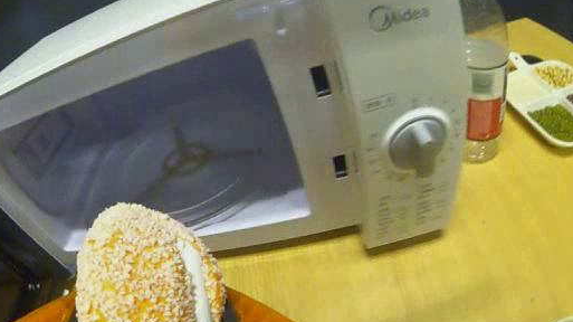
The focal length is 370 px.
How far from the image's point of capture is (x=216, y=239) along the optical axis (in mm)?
326

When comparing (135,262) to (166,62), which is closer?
(135,262)

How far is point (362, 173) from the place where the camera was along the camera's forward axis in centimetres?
24.8

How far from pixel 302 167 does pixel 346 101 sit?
80 millimetres

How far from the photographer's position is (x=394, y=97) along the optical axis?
0.673 feet

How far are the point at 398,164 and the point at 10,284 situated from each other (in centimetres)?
36.2

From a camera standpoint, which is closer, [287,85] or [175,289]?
[175,289]

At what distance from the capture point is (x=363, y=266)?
315 millimetres

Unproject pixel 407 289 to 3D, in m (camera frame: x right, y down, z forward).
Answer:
(0.116, 0.122, 0.286)

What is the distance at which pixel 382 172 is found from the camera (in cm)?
24.3

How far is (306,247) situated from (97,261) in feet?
0.852

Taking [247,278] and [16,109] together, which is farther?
[247,278]

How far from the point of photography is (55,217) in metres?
0.303

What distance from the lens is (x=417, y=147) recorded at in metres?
0.222

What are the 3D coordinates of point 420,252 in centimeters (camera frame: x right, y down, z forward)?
(13.3, 9.3, 31.3)

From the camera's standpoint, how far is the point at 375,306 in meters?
0.280

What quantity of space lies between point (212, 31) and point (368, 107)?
103 millimetres
